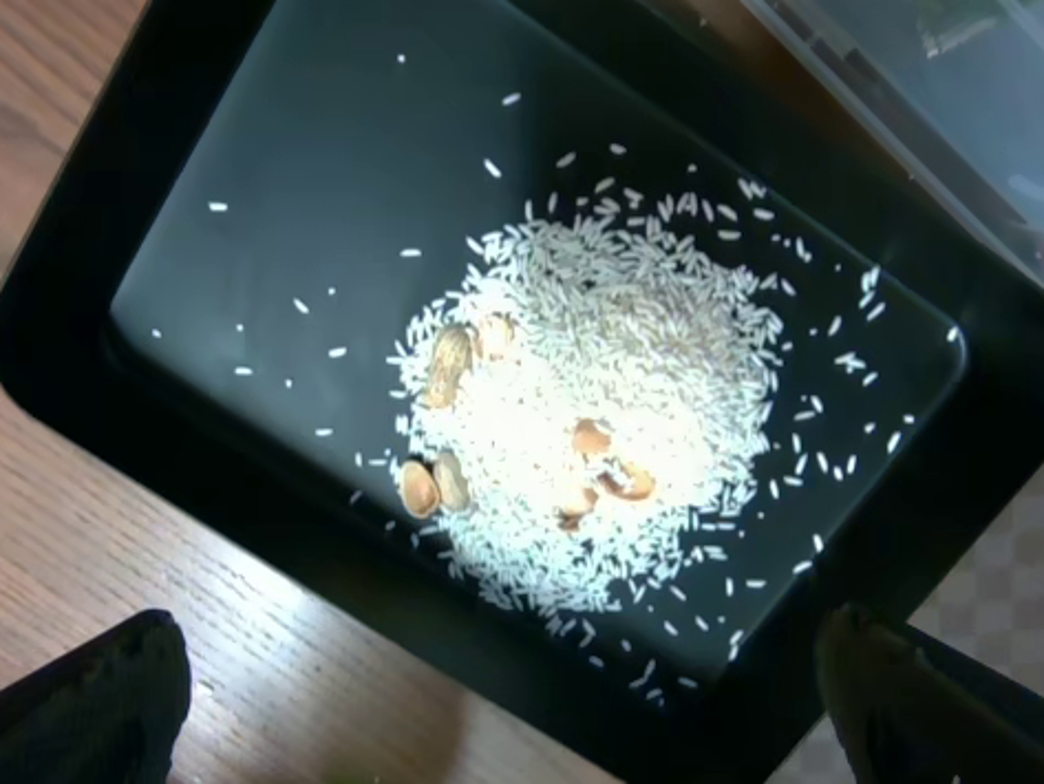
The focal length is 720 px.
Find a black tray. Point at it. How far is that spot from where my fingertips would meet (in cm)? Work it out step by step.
Where the fingertips would meet: pixel (490, 646), depth ≈ 9.5 cm
Black tray: pixel (352, 135), depth ≈ 22.6 cm
Forward = object depth - fingertip depth = 22.6 - 9.5 = 13.1 cm
Right of the fingertips ≈ -4.5 cm
Down from the fingertips ≈ -11.5 cm
Straight-line distance = sqrt(forward^2 + right^2 + down^2) = sqrt(13.1^2 + (-4.5)^2 + (-11.5)^2) = 18.0 cm
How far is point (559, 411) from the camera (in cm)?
23.8
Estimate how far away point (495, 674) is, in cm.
22.9
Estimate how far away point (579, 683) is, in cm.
25.4
